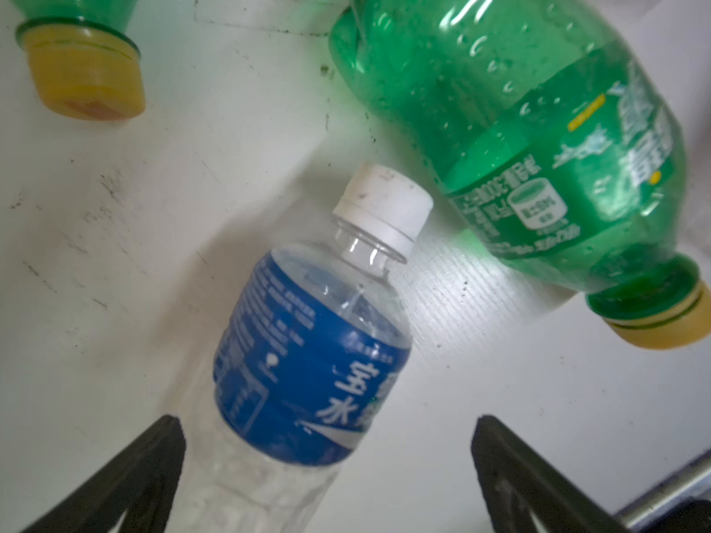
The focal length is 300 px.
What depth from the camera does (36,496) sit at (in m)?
0.15

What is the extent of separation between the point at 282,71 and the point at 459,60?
77 mm

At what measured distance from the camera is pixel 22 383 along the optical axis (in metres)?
0.14

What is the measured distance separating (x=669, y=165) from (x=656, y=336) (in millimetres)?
63

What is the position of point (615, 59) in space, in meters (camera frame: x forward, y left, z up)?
(0.083, -0.066, 0.050)

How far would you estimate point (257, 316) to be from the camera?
8.6 cm

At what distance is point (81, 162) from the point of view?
0.403 feet

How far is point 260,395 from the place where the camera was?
8.5 centimetres

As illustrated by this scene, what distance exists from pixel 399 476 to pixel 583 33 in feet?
0.61

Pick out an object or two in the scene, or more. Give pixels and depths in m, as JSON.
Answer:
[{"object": "white cap", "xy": [385, 207], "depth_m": 0.095}, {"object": "yellow cap", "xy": [667, 328], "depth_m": 0.116}]

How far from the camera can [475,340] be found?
15.5 cm

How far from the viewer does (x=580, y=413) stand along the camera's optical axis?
0.17 meters

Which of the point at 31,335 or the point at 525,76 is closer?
the point at 525,76

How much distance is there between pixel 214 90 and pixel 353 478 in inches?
7.58

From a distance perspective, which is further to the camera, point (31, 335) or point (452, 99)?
point (31, 335)

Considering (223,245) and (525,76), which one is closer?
(525,76)

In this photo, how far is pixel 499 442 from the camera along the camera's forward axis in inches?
3.36

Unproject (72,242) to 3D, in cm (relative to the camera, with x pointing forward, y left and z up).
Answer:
(12.8, 13.3, 1.0)
